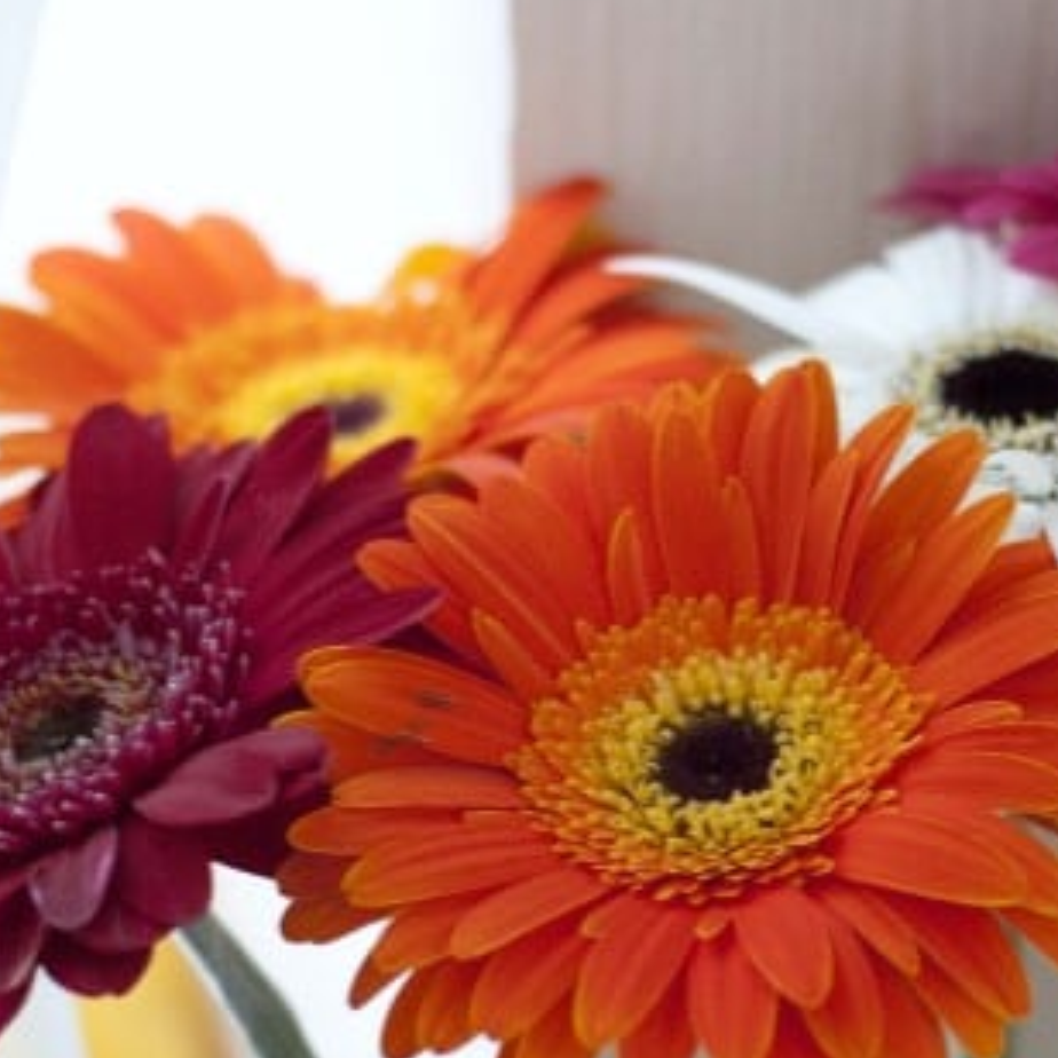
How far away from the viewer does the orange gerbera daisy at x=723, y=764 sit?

44.5cm

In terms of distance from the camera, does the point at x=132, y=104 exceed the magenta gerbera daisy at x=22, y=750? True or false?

true

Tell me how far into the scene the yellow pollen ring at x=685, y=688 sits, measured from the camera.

45.3cm

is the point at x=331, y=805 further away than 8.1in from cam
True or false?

true

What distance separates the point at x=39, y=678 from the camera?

46.3cm

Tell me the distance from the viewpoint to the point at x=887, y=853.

42.6cm

